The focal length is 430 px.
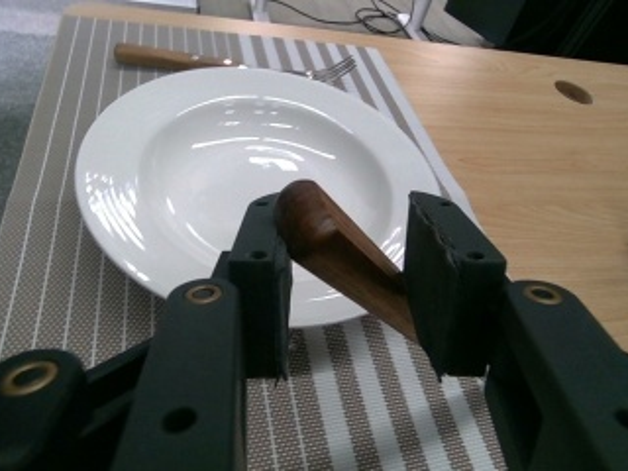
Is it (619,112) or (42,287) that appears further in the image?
(619,112)

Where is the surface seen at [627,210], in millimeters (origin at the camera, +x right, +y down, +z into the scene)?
(276, -22, 367)

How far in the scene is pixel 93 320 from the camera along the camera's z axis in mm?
209

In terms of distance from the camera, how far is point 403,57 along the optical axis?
1.525 feet

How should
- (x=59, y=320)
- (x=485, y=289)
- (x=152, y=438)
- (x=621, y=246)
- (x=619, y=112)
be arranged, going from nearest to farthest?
(x=152, y=438) < (x=485, y=289) < (x=59, y=320) < (x=621, y=246) < (x=619, y=112)

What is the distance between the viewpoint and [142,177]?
9.49 inches

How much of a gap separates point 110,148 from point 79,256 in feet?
0.203

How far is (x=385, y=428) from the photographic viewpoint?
205 mm

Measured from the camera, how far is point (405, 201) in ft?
0.880

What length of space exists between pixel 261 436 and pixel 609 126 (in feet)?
1.625

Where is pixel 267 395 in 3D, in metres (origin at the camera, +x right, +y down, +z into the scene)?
(-0.022, 0.076, 0.203)

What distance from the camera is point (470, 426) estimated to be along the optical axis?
0.701ft

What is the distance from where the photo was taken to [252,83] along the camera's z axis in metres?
0.309

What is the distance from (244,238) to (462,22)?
233.0 centimetres

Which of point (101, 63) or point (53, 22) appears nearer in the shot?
point (101, 63)

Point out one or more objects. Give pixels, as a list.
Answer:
- brown wooden handle [203,59]

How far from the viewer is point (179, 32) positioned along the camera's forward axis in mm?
400

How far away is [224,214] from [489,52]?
441 mm
